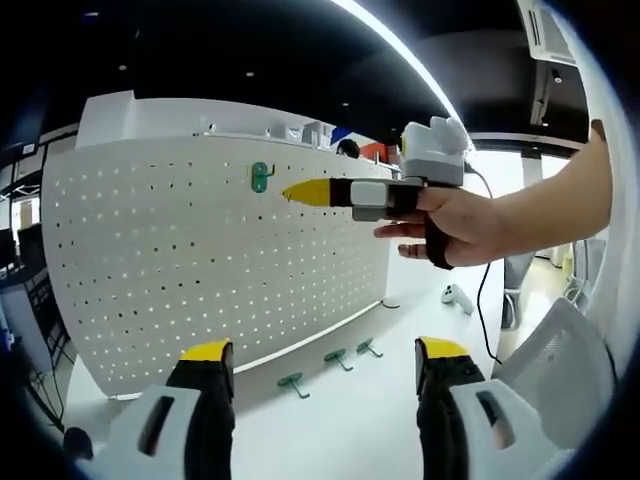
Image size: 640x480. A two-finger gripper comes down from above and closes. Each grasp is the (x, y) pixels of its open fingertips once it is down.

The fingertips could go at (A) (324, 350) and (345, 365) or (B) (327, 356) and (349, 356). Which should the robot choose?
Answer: A

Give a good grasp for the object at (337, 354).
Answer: [[320, 361], [348, 353]]

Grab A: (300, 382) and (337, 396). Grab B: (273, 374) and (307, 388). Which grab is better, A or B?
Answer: B

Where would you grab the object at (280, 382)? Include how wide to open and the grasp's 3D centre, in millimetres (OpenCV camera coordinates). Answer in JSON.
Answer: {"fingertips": [[280, 373], [303, 389]], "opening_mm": 53, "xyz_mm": [-50, 222, 288]}

